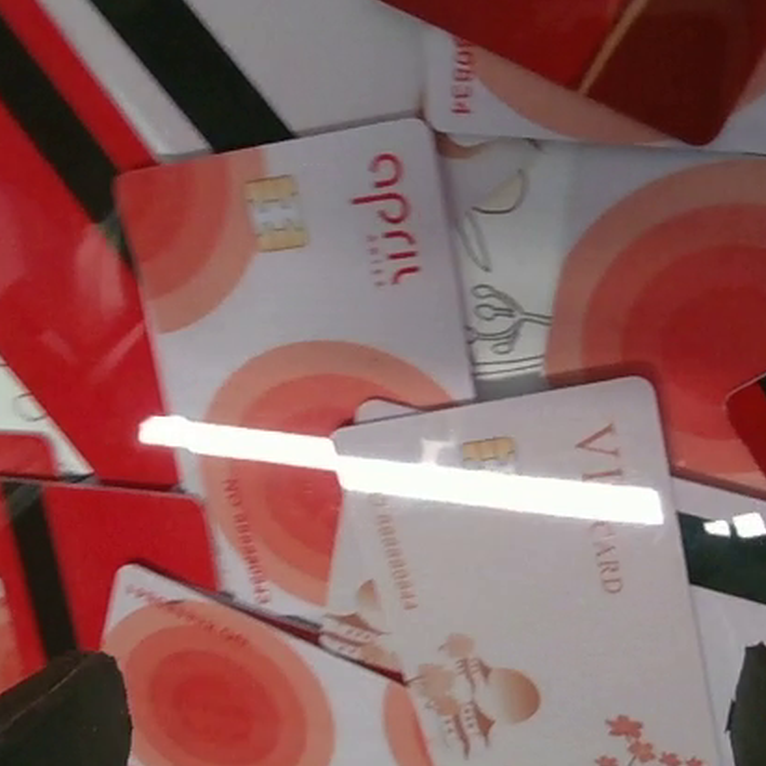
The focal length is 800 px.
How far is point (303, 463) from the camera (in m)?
0.143
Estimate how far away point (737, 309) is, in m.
0.118
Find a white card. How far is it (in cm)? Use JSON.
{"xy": [508, 493], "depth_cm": 13.6}
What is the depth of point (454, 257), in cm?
12.5
